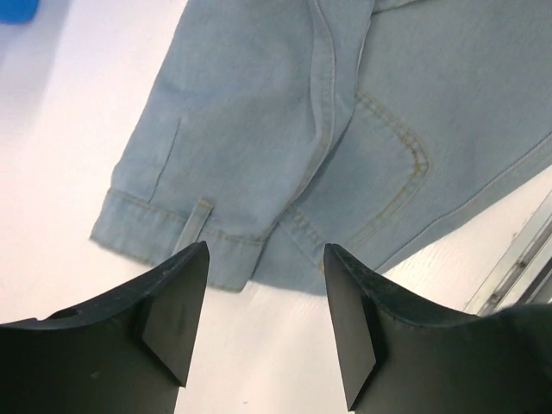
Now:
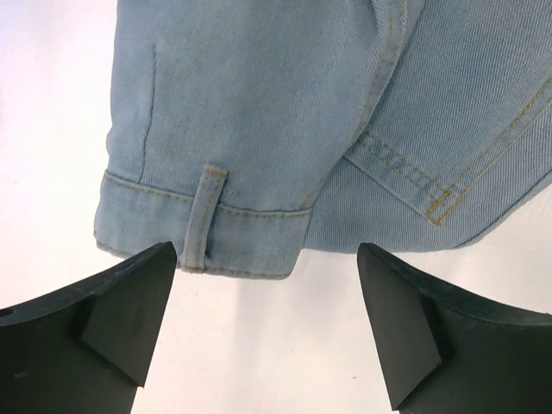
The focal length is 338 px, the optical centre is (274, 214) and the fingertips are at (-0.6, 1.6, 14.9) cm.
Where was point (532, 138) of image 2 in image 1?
[388, 228]
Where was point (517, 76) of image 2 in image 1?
[381, 188]
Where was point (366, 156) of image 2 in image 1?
[285, 217]
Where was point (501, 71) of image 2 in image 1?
[372, 183]
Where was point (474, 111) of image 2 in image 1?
[355, 204]
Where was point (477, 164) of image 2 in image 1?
[355, 237]
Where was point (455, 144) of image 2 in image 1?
[342, 221]
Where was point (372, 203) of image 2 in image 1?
[285, 250]
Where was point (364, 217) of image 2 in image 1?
[279, 260]
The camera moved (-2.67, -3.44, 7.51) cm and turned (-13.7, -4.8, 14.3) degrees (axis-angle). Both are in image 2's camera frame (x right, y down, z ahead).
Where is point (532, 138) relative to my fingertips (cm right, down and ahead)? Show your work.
In image 1: (388, 228)
Lens distortion: small
Corrected for the turn = (388, 228) rotated by (13.7, 4.8, -14.3) degrees = (414, 112)
Parallax in x = 414 - 532 = -118 px
Pixels from centre = 414 - 274 = 140 px
Depth = (focal length · move right - pixels from centre · move ahead) / parallax = (338 · (-2.67) - 140 · 7.51) / (-118) = (-902.46 - 1051.4) / (-118) = -1953.86 / (-118) = 16.6 cm
Right of the camera ≈ 13.0 cm
Down from the camera ≈ -3.8 cm
From the fingertips = (right, down, depth) - fingertips = (13.0, -3.8, 16.6) - (-0.6, 1.6, 14.9) = (13.6, -5.4, 1.7) cm
Between the fingers? no
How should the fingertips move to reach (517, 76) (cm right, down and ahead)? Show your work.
In image 1: (381, 188)
Lens distortion: small
Corrected for the turn = (381, 188) rotated by (13.7, 4.8, -14.3) degrees = (399, 70)
Parallax in x = 399 - 517 = -118 px
Pixels from centre = 399 - 274 = 125 px
Depth = (focal length · move right - pixels from centre · move ahead) / parallax = (338 · (-2.67) - 125 · 7.51) / (-118) = (-902.46 - 938.75) / (-118) = -1841.21 / (-118) = 15.6 cm
Right of the camera ≈ 11.5 cm
Down from the camera ≈ -6.6 cm
From the fingertips = (right, down, depth) - fingertips = (11.5, -6.6, 15.6) - (-0.6, 1.6, 14.9) = (12.1, -8.2, 0.7) cm
Between the fingers? no
